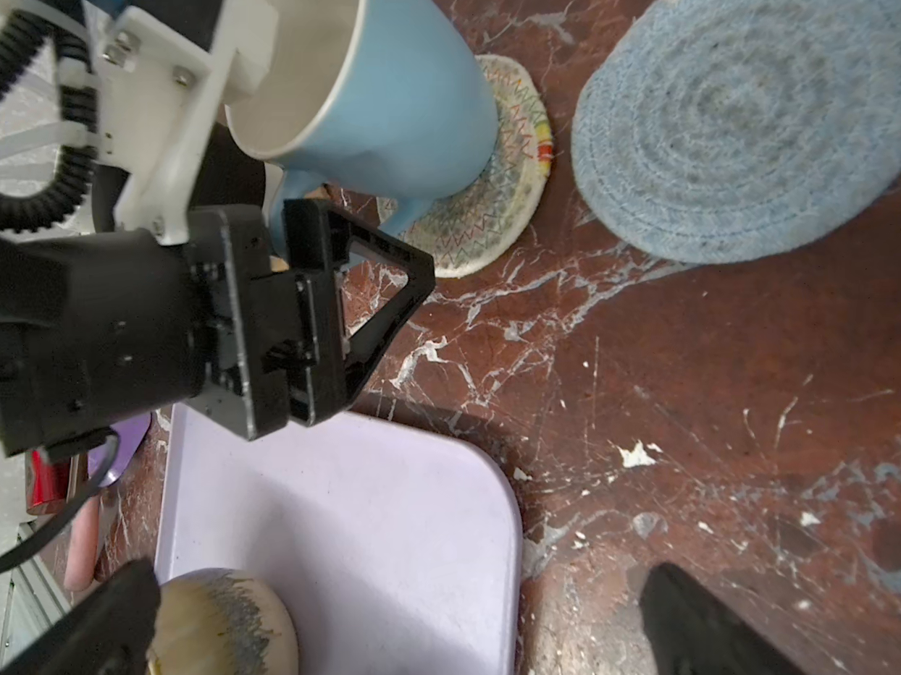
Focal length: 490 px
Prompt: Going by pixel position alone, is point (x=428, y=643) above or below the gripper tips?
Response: Below

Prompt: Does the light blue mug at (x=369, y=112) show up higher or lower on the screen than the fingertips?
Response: Higher

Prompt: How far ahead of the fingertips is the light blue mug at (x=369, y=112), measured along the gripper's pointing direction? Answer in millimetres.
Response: ~119 millimeters

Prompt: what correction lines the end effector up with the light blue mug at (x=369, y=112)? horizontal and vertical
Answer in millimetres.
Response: Left by 5 millimeters, then up by 66 millimeters

